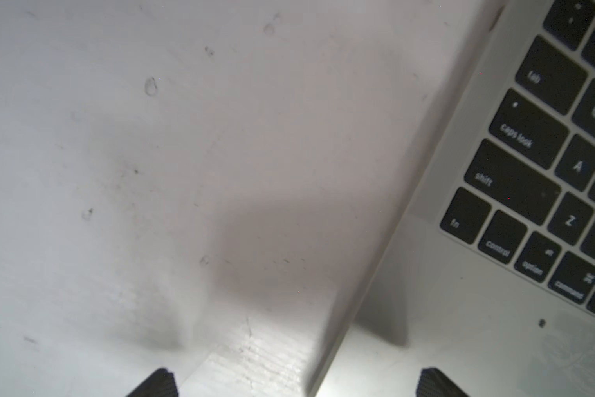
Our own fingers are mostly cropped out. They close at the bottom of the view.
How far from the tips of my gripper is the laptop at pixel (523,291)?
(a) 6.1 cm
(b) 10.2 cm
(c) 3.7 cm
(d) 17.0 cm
b
